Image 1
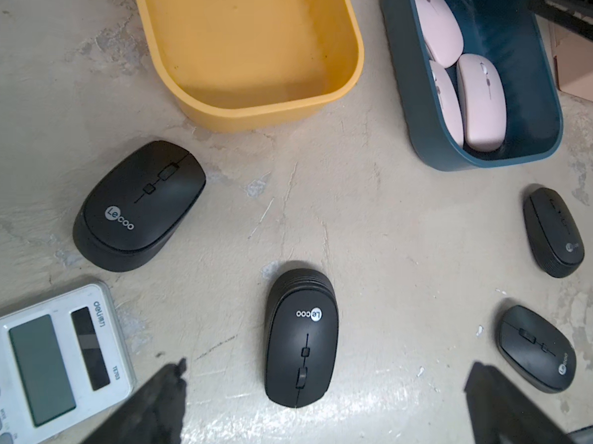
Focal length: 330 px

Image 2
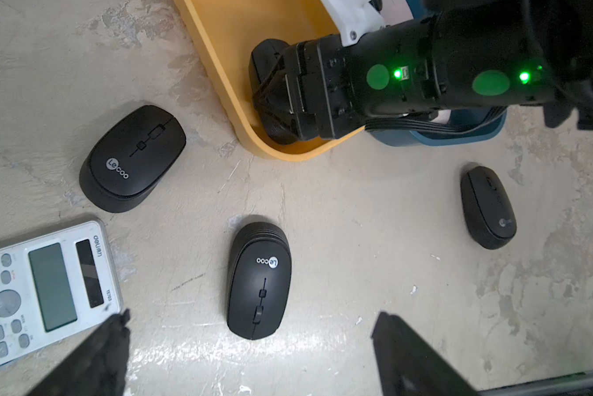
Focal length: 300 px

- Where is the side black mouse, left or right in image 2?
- Right
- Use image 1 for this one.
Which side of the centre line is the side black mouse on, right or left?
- Right
